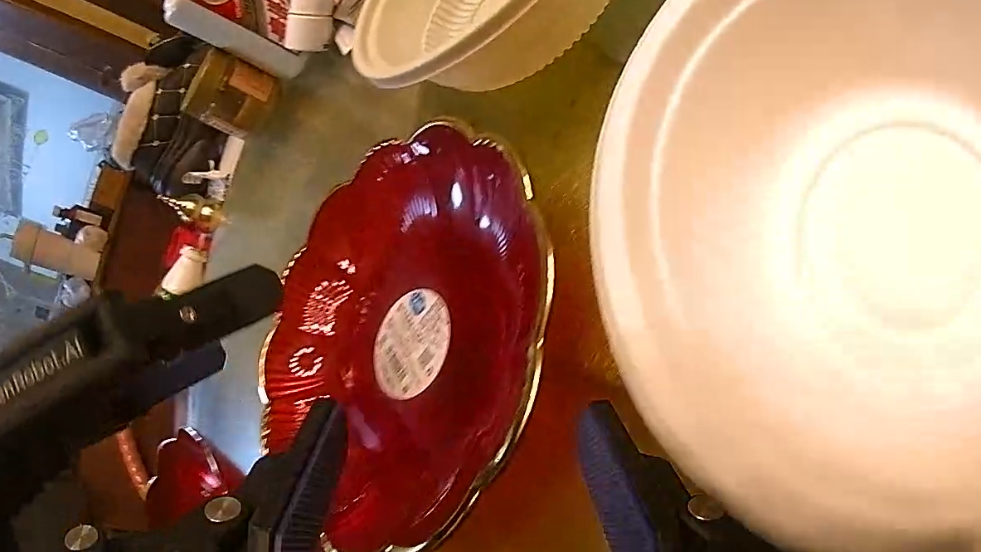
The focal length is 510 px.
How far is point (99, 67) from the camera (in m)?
1.250
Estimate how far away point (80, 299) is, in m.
1.035
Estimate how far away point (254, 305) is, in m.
0.163
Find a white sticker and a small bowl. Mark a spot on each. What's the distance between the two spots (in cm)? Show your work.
White sticker: pixel (413, 336), depth ≈ 19.6 cm
Small bowl: pixel (418, 287), depth ≈ 20.1 cm
Gap across the image ≈ 1.9 cm
Depth gap = 20.1 − 19.6 = 0.5 cm
Total distance = √(gap across the image² + depth gap²) = √(1.9² + 0.5²) = 2.0 cm
